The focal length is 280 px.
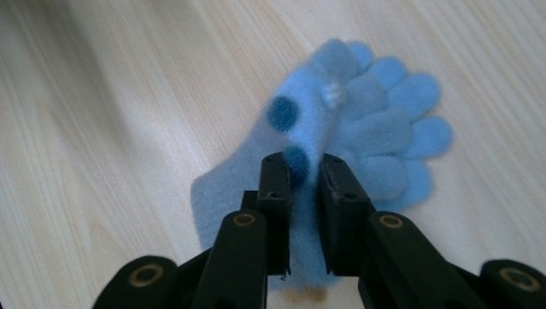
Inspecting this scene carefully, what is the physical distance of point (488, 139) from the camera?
0.14m

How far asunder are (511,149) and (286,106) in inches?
5.13

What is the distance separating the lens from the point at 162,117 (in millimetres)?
164

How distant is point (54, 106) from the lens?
0.565ft

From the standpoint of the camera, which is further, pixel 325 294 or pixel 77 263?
pixel 77 263

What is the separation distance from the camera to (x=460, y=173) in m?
0.14

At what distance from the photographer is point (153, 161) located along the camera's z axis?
0.16 metres

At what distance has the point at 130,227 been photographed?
6.23 inches

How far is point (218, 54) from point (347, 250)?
136 mm

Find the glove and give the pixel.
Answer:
[379, 122]

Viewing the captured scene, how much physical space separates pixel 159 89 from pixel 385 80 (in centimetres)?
12.7

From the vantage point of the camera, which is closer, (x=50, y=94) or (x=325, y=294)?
(x=325, y=294)

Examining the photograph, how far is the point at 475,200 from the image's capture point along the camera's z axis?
0.14 meters

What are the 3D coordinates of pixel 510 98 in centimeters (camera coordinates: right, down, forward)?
(12.4, -2.9, 14.4)

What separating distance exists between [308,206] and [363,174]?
2.9 cm

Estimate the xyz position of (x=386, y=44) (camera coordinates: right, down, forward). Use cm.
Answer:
(6.3, -6.1, 15.4)

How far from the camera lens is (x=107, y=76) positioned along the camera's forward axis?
17.0 cm

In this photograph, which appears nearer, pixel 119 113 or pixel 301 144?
pixel 301 144
